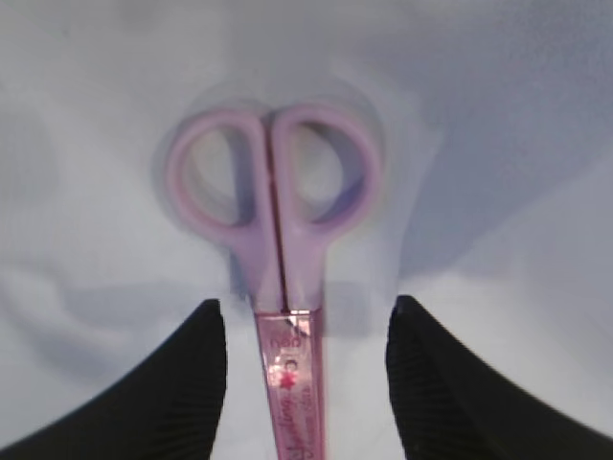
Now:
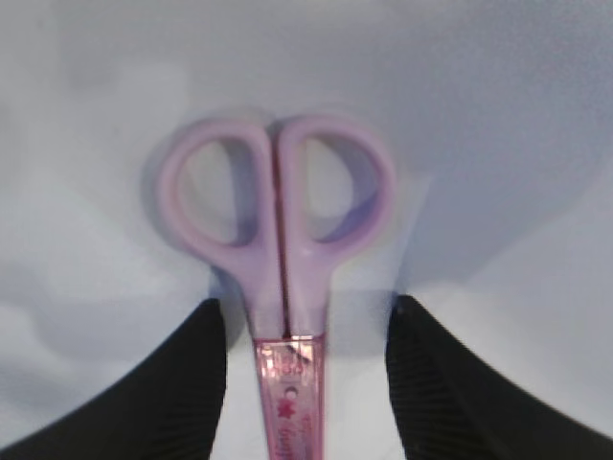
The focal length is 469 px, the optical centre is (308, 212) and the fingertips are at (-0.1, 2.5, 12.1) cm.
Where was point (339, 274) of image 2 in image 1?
[332, 252]
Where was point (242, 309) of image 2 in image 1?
[243, 284]
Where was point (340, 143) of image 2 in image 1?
[328, 131]
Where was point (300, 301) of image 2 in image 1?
[296, 277]
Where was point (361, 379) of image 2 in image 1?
[358, 356]
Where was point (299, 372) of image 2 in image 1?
[297, 345]
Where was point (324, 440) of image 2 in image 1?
[324, 422]
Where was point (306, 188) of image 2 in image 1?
[299, 173]
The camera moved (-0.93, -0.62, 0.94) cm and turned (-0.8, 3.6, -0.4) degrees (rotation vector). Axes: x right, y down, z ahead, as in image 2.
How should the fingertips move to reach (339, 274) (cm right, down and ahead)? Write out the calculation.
In image 1: (332, 252)
Lens distortion: small
Without the rotation = (332, 252) rotated by (0.8, -3.6, 0.4) degrees = (302, 245)
Shift in x = 302 - 339 = -37 px
Pixels from centre = 302 - 308 = -6 px
Depth = (focal length * move right - pixels from centre * move ahead) / shift = (469 * (-0.93) - (-6) * 0.94) / (-37) = (-436.17 - (-5.64)) / (-37) = -430.53 / (-37) = 11.6 cm
Right of the camera = (x - centre x) * depth / focal length = (339 - 308) * 11.6 / 469 = 0.8 cm
Down from the camera = (y - centre y) * depth / focal length = (274 - 212) * 11.6 / 469 = 1.5 cm
Offset = (right, down, depth) - fingertips = (0.8, 1.5, 11.6) - (-0.1, 2.5, 12.1) = (0.9, -1.0, -0.5) cm
Is that point where the fingertips would close? maybe
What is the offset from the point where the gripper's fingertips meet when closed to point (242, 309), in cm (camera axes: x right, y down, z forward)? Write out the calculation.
In image 1: (243, 284)
Lens distortion: small
Without the rotation = (243, 284) rotated by (0.8, -3.6, 0.4) degrees = (212, 277)
Shift in y = 277 - 309 = -32 px
Pixels from centre = 277 - 212 = 65 px
Depth = (focal length * move down - pixels from centre * move ahead) / shift = (469 * (-0.62) - 65 * 0.94) / (-32) = (-290.78 - 61.1) / (-32) = -351.88 / (-32) = 11.0 cm
Right of the camera = (x - centre x) * depth / focal length = (242 - 308) * 11.0 / 469 = -1.5 cm
Down from the camera = (y - centre y) * depth / focal length = (309 - 212) * 11.0 / 469 = 2.3 cm
Offset = (right, down, depth) - fingertips = (-1.5, 2.3, 11.0) - (-0.1, 2.5, 12.1) = (-1.4, -0.2, -1.1) cm
Is that point where the fingertips would close? yes
